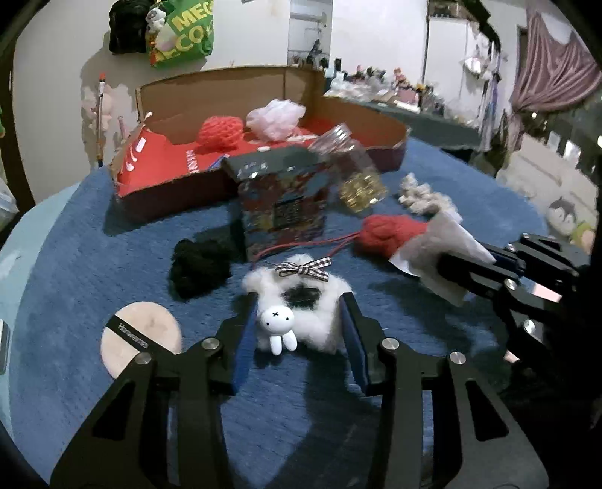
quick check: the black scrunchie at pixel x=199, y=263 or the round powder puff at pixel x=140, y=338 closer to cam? The round powder puff
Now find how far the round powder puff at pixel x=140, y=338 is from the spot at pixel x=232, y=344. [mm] 64 millimeters
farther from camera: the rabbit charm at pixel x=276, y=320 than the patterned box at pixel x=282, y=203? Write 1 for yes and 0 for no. 0
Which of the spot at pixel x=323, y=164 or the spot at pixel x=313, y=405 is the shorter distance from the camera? The spot at pixel x=313, y=405
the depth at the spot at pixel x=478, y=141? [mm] 1302 millimeters
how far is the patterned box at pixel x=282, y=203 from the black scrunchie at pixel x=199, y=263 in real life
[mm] 65 millimeters
